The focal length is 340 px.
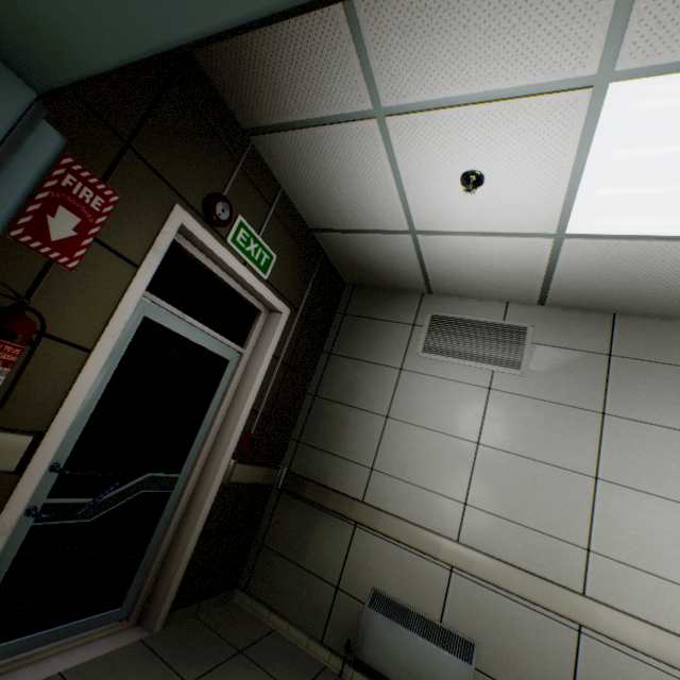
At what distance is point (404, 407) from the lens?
10.5 feet

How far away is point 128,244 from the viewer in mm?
1787

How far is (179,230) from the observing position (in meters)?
2.11

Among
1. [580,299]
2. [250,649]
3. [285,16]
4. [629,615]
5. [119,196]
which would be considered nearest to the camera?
[285,16]

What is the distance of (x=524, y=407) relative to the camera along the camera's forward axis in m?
2.83

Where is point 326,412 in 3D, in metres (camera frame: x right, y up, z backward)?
(-0.14, -0.74, -3.47)

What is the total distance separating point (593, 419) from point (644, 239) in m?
1.34

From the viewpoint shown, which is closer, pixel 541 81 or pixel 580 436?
pixel 541 81

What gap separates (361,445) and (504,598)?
1.50 meters

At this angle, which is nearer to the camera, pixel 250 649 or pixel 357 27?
pixel 357 27

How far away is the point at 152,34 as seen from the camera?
53 cm

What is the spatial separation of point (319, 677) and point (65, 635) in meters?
1.69

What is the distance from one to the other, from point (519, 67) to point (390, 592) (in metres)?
3.40

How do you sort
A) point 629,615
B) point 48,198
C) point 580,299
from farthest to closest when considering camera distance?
point 580,299
point 629,615
point 48,198

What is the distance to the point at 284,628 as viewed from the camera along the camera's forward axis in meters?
2.83

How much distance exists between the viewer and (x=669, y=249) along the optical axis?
207 cm

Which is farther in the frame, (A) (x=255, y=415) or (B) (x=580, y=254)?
(A) (x=255, y=415)

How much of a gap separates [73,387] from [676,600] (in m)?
3.68

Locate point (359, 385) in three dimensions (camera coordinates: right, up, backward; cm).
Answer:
(20, -46, -345)

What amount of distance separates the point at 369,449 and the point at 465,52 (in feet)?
9.33

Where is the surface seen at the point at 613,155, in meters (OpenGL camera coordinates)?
(1.35, 0.91, -1.67)

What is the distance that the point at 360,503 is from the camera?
297cm

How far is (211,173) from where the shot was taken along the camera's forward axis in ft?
7.09
